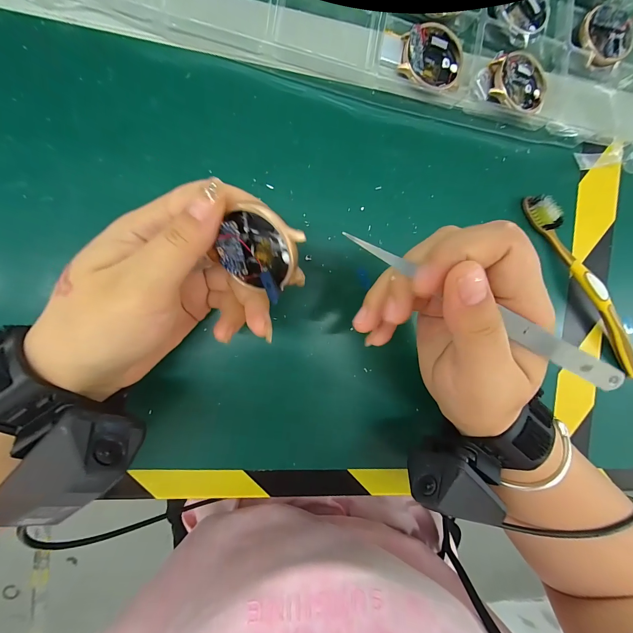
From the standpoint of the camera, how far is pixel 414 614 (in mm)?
148

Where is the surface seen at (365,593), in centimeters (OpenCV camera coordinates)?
(2.5, 14.5, 15.8)

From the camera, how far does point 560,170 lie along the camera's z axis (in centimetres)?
24.1

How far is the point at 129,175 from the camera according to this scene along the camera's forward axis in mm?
193

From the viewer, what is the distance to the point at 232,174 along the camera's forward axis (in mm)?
203

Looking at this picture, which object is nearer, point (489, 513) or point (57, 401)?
point (57, 401)

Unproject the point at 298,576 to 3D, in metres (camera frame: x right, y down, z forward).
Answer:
(-0.010, 0.144, 0.166)

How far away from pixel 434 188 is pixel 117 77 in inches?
9.00

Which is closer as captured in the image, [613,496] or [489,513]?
[489,513]

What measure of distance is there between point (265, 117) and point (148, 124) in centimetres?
7.6

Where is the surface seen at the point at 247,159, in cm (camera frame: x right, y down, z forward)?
(-4.7, -10.8, 20.5)

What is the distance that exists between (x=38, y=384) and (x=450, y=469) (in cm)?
20.5

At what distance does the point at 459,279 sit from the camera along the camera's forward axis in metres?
0.113

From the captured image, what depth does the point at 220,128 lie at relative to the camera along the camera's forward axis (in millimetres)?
200

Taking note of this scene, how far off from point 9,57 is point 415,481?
34.9 centimetres

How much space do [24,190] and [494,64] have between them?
0.330 m

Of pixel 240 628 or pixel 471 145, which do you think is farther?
pixel 471 145

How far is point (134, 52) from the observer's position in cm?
19.3

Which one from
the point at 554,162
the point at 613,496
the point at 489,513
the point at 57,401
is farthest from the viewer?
the point at 554,162

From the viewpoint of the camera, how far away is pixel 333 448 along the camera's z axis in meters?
0.259

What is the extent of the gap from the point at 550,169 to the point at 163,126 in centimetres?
29.2

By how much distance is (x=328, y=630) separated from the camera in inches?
5.93

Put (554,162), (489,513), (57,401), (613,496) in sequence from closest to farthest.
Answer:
(57,401) < (489,513) < (613,496) < (554,162)
